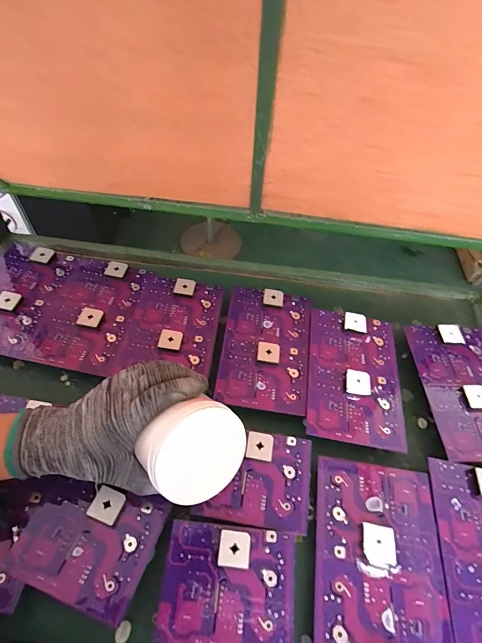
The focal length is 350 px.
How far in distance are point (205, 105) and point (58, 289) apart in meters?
0.36

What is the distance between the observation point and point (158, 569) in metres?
0.35

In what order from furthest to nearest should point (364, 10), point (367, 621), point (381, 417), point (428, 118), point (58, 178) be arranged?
point (58, 178), point (381, 417), point (428, 118), point (367, 621), point (364, 10)

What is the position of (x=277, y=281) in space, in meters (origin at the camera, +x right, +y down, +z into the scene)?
(0.064, -0.070, 0.615)

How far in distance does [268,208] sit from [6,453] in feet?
1.40

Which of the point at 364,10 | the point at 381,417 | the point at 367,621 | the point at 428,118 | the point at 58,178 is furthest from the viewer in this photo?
the point at 58,178

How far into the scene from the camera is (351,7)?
11.53 inches

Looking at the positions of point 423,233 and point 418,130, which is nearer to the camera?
point 418,130

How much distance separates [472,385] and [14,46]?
628mm

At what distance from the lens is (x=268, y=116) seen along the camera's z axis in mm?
390

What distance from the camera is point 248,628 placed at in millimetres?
323

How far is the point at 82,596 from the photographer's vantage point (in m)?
0.32

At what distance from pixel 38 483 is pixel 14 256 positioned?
377 mm

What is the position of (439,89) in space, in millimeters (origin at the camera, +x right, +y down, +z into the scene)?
(195, -228, 344)

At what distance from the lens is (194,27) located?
0.889ft

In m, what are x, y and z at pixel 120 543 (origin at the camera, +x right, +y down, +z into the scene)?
(-0.120, 0.223, 0.350)

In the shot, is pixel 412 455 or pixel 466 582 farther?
pixel 412 455

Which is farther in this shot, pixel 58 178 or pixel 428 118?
pixel 58 178

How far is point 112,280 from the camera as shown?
0.56 metres

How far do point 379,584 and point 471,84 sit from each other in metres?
0.50

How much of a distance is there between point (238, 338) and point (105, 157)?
30.2 cm

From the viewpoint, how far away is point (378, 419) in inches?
17.74

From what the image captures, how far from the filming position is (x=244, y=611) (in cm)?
32.9
